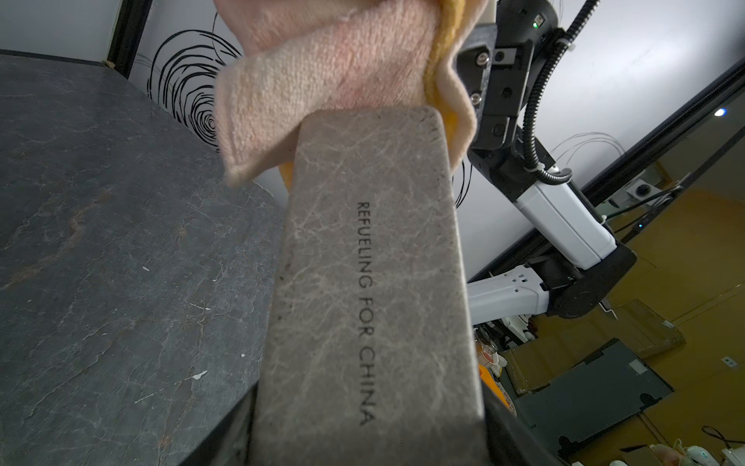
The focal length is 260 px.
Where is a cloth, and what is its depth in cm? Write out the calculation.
Location: (332, 54)
Edge pixels: (215, 94), (466, 94)
Apparent span = 466 - 215 = 251 px
True span ≈ 10.4 cm
Distance = focal length × true span / apparent span = 260 × 10.4 / 251 = 10.8 cm
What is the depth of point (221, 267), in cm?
42.0
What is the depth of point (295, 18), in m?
0.104
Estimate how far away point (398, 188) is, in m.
0.105
